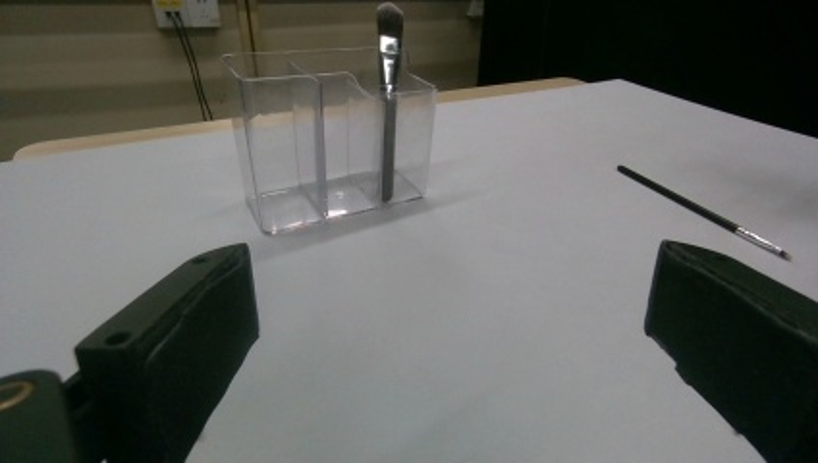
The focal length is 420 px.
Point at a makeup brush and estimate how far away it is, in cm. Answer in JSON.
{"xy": [386, 49], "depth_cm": 30.2}
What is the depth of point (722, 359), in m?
0.073
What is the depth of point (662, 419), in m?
0.184
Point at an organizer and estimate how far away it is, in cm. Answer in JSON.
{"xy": [307, 105], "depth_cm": 24.0}
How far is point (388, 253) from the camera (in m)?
0.270
